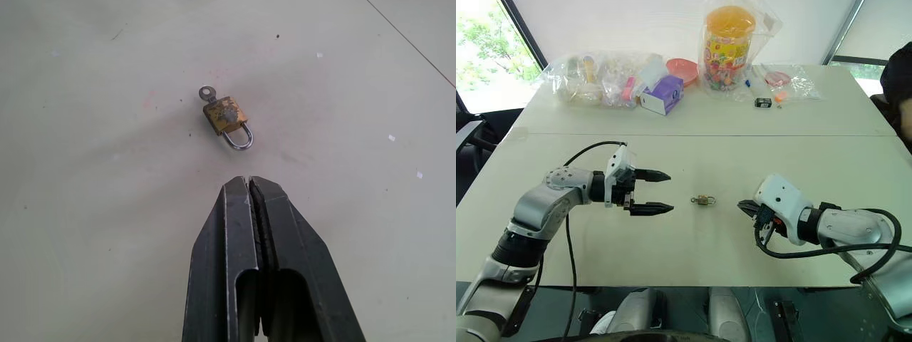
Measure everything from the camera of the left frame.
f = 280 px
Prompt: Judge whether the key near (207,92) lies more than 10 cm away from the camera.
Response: Yes

